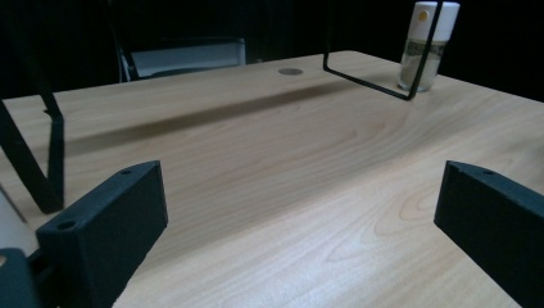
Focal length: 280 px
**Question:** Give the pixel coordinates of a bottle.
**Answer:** <413, 59>

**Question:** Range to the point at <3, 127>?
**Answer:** 13.4 centimeters

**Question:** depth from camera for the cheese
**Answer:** I don't see the cheese anywhere in the frame.

